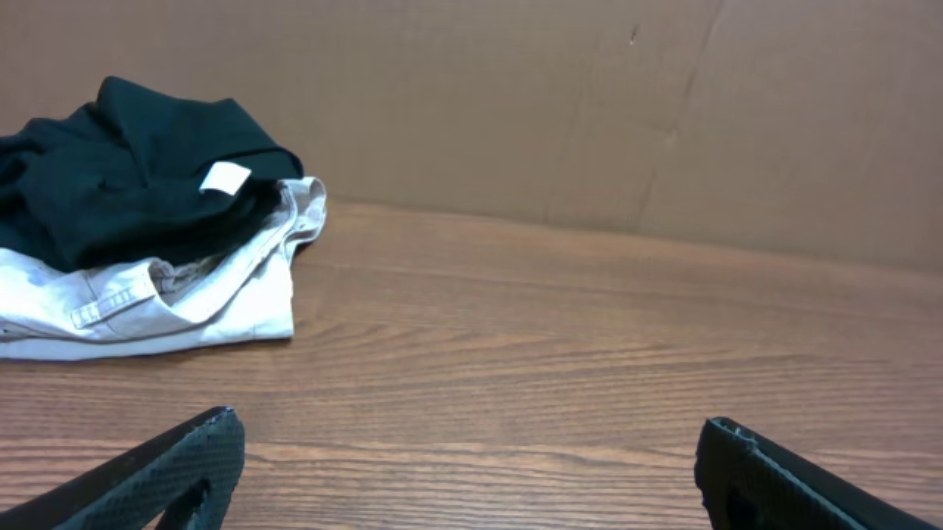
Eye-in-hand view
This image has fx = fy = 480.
Question: Sideways distance, fingertips to the black garment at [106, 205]? Use a full sentence.
Answer: The arm's lateral step to align the jaws with the black garment is 22.2 cm to the left.

Question: Robot self-check: advance 16 cm in gripper direction; still short of the black garment? Yes or no?
Answer: yes

